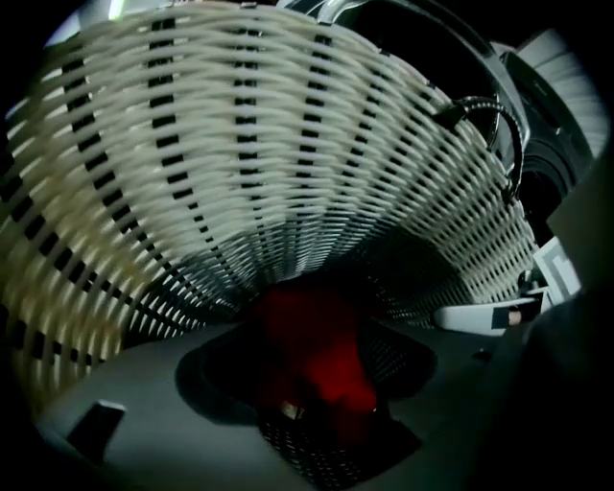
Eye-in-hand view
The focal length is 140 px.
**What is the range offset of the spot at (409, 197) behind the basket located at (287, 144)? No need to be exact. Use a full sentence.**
Subtracting the depth of the basket located at (287, 144) from that of the spot at (409, 197) gives 5 cm.

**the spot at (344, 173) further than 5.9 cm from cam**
yes

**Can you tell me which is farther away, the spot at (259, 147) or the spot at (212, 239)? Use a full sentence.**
For the spot at (259, 147) versus the spot at (212, 239), the deeper object is the spot at (212, 239).

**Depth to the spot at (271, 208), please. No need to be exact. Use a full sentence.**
The camera's distance to the spot at (271, 208) comes out to 10 cm.

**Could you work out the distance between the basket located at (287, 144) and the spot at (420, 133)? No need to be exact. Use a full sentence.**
The Euclidean distance from the basket located at (287, 144) to the spot at (420, 133) measures 10 cm.

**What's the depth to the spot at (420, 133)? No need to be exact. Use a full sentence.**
From the viewpoint of this photo, the spot at (420, 133) is 8 cm away.

